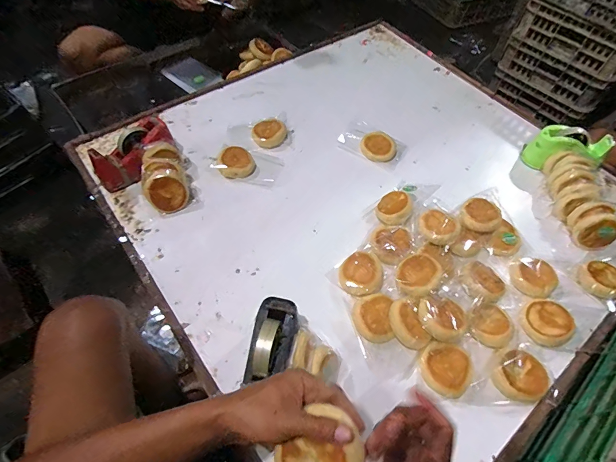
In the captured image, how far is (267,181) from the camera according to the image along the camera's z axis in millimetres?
920

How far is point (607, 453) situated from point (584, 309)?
1.167 feet

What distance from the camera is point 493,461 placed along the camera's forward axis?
575mm

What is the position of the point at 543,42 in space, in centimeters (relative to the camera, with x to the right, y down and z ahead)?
(90.9, -72.7, 130.2)

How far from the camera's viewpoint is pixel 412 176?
944 millimetres

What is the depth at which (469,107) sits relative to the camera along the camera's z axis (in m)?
1.12

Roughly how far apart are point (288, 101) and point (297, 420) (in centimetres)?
95.9

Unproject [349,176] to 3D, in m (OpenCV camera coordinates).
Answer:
(0.112, -0.149, 0.935)

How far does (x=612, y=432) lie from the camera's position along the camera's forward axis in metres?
0.47

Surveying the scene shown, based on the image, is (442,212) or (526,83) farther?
(526,83)

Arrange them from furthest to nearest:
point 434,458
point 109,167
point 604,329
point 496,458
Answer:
point 109,167 → point 604,329 → point 496,458 → point 434,458

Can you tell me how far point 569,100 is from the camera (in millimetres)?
1301

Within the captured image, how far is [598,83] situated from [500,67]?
1.190 ft

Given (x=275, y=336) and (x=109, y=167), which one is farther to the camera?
(x=109, y=167)

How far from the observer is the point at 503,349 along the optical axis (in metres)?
0.66

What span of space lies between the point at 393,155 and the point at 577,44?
35.99 inches

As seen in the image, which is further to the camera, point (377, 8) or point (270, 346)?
point (377, 8)

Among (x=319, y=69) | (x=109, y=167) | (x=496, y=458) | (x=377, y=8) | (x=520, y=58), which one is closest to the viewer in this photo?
(x=496, y=458)

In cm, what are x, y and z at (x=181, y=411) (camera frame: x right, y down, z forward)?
(-13.0, 18.6, 36.3)

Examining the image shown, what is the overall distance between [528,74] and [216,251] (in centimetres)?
142.6

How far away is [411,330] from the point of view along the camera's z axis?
2.223 ft

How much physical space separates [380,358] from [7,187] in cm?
111.4

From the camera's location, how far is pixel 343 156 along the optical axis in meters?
0.98
